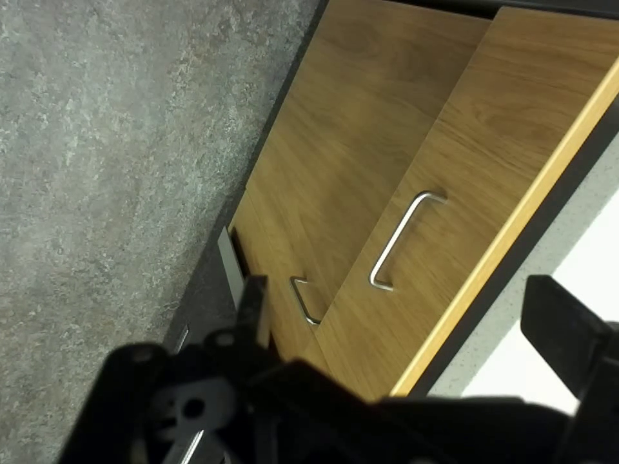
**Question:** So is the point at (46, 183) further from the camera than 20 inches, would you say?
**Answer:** yes

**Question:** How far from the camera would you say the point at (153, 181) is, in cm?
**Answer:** about 110.9 centimeters

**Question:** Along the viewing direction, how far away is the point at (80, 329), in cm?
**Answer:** about 125.6 centimeters

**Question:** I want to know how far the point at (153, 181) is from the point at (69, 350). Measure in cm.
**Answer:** about 55.9 centimeters

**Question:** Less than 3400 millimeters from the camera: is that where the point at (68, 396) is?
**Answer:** yes

